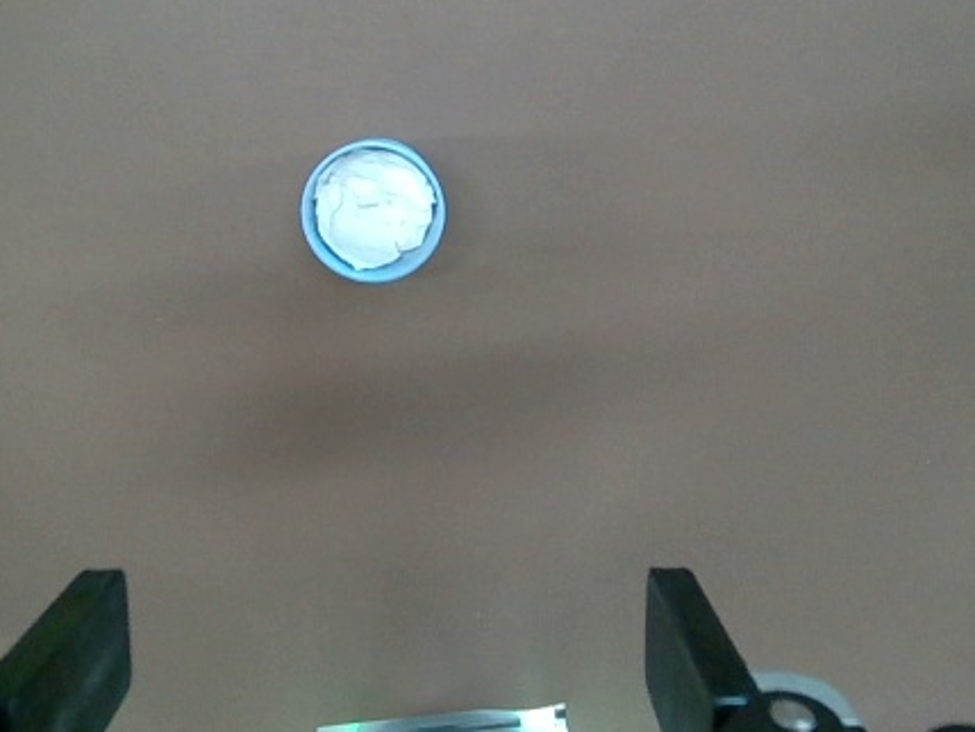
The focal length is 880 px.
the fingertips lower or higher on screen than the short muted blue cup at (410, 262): Lower.
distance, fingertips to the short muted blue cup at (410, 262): 13.4 inches.
